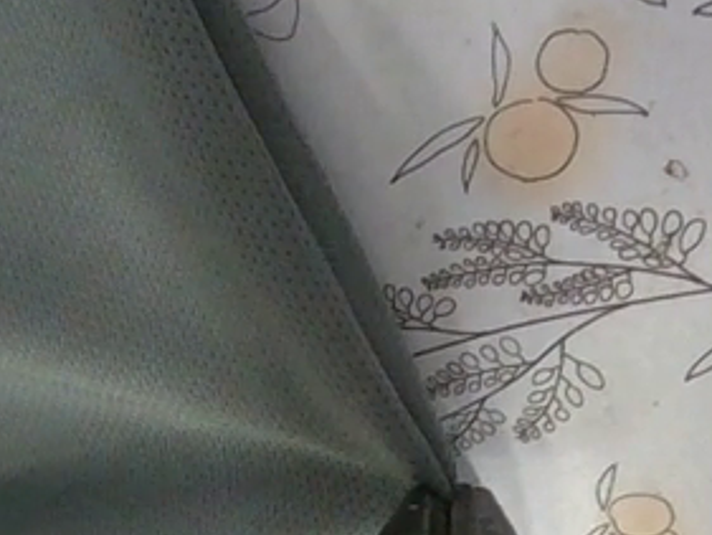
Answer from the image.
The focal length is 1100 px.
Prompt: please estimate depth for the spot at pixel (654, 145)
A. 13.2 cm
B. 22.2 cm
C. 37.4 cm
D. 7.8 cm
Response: A

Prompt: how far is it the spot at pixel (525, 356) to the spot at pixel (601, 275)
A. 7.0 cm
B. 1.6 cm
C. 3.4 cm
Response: B

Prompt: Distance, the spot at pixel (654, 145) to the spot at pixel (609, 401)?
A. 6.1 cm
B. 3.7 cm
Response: B

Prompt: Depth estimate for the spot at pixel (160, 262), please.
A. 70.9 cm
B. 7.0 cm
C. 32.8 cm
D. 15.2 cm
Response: D

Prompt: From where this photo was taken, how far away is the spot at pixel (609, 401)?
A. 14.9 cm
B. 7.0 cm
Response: A

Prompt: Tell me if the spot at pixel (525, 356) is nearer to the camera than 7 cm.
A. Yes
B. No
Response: B

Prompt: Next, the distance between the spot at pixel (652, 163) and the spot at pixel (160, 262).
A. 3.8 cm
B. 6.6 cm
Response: B

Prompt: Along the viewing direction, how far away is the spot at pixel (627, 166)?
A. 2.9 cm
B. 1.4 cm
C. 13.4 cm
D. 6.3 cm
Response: C

